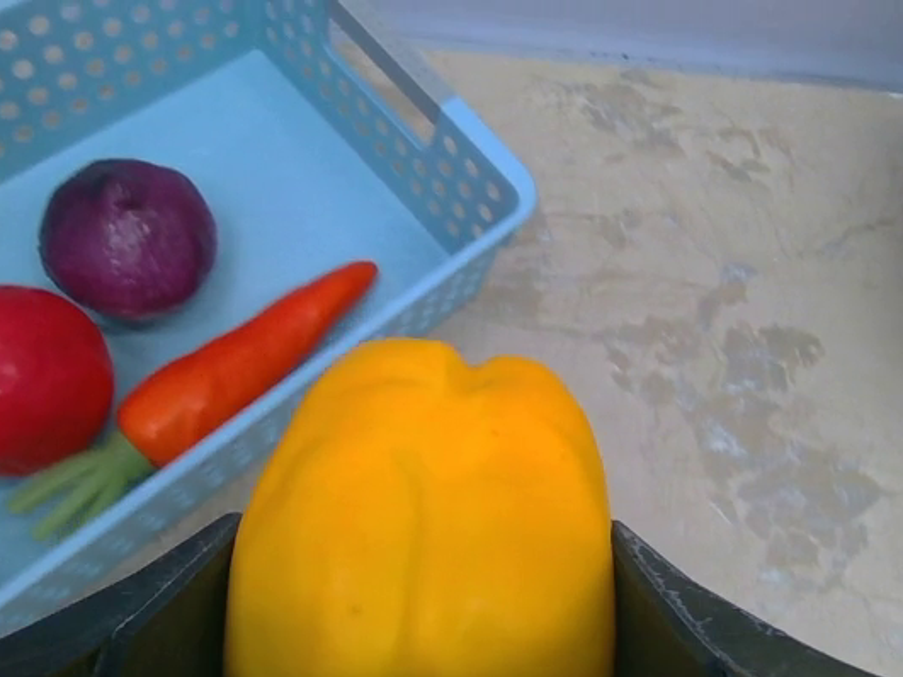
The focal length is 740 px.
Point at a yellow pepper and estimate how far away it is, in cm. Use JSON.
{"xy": [422, 545], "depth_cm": 11.0}
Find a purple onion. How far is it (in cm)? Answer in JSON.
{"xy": [128, 238], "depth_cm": 30.6}
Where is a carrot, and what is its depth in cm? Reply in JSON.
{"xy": [242, 361], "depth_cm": 31.3}
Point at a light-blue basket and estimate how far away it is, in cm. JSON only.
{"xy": [480, 159], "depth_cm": 32.0}
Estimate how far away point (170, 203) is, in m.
0.316
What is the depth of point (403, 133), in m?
0.352
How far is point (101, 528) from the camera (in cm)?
24.4
